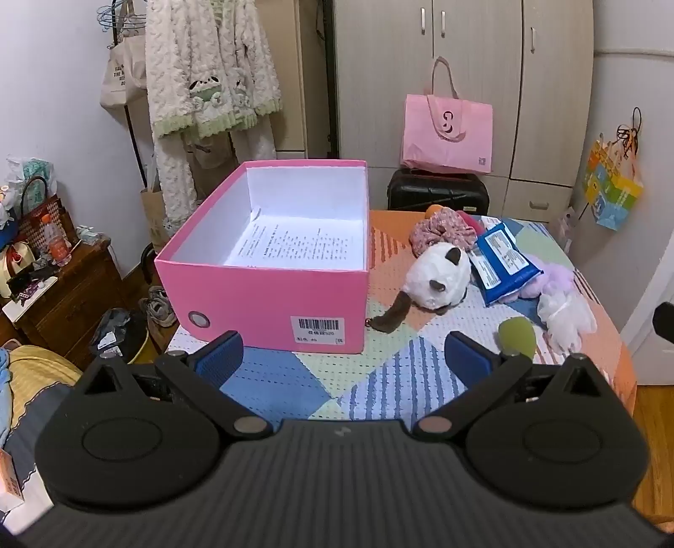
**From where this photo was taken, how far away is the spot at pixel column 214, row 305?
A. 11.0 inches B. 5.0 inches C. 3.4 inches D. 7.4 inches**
A

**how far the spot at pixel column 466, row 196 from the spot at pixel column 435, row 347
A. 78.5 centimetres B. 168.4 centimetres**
A

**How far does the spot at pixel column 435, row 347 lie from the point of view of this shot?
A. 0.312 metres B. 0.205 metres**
A

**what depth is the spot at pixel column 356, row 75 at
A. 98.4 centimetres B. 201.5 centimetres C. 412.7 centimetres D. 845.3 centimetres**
A

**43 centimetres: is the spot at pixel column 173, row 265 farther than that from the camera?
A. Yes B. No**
B

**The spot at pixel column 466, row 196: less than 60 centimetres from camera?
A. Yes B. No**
B

